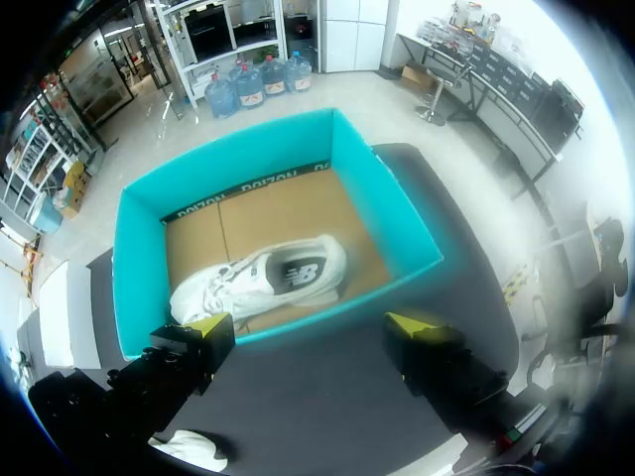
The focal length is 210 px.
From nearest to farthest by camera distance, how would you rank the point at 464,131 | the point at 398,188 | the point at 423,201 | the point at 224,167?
the point at 398,188, the point at 224,167, the point at 423,201, the point at 464,131

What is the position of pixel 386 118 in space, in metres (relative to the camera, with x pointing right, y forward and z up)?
(0.723, 1.674, 1.172)

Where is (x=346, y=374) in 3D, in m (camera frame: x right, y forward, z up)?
(0.057, 0.285, -0.216)

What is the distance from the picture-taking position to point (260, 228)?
0.38m

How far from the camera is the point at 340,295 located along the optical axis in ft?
1.09

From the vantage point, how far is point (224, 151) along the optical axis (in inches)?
11.81

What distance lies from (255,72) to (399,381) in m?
2.29

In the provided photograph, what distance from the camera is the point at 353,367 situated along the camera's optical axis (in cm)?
28.9

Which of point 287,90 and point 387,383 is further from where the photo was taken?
point 287,90

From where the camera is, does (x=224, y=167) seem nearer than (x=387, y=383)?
No

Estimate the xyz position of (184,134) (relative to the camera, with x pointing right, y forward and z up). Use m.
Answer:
(-1.332, 1.696, 1.113)

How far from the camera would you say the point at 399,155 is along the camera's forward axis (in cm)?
45.7

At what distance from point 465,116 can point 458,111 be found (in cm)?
12.6

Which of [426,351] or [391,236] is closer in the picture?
[426,351]

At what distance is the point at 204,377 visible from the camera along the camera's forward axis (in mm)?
68

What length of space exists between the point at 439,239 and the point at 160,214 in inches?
22.75

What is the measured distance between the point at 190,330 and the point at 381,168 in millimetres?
265

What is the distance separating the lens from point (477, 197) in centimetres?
133.7

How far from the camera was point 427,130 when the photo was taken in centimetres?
163.1

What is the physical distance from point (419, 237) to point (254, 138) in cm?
28.3

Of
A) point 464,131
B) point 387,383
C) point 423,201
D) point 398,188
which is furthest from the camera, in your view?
point 464,131

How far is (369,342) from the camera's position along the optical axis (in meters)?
0.30

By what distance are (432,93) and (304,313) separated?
280.2 centimetres
